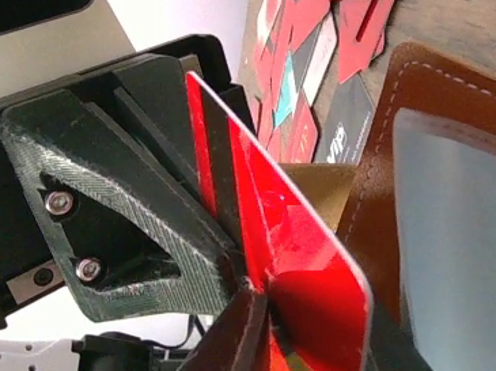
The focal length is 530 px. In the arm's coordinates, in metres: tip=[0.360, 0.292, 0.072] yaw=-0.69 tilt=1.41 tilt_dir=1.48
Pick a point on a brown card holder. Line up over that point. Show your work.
Brown card holder: pixel (491, 114)
Spot straight below the gripper: (302, 320)
Error right in the picture: about 0.029 m
Error up in the picture: about 0.031 m
Picture right, in the arm's axes = (cos(yaw), sin(yaw)) = (cos(-0.69), sin(-0.69)) = (0.771, -0.637)
Picture up, in the arm's axes = (-sin(yaw), cos(yaw)) = (0.637, 0.771)
Move = error right * picture right + error up * picture up = 0.029 * (0.771, -0.637) + 0.031 * (0.637, 0.771) = (0.042, 0.005) m
Target = tip + move = (0.360, 0.292) + (0.042, 0.005) = (0.402, 0.297) m
Length of the move = sqrt(0.042^2 + 0.005^2) = 0.042 m
Lined up to begin with (within 0.02 m)? 0.042 >= 0.02, so no
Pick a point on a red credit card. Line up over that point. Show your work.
Red credit card: pixel (300, 265)
Spot straight below the gripper: (302, 320)
Error right in the picture: about 0.020 m
Error up in the picture: about 0.005 m
Picture right, in the arm's axes = (cos(yaw), sin(yaw)) = (cos(-0.69), sin(-0.69)) = (0.771, -0.637)
Picture up, in the arm's axes = (-sin(yaw), cos(yaw)) = (0.637, 0.771)
Move = error right * picture right + error up * picture up = 0.020 * (0.771, -0.637) + 0.005 * (0.637, 0.771) = (0.019, -0.009) m
Target = tip + move = (0.360, 0.292) + (0.019, -0.009) = (0.379, 0.283) m
Length of the move = sqrt(0.019^2 + (-0.009)^2) = 0.021 m
Lined up to begin with (within 0.02 m)? 0.021 >= 0.02, so no
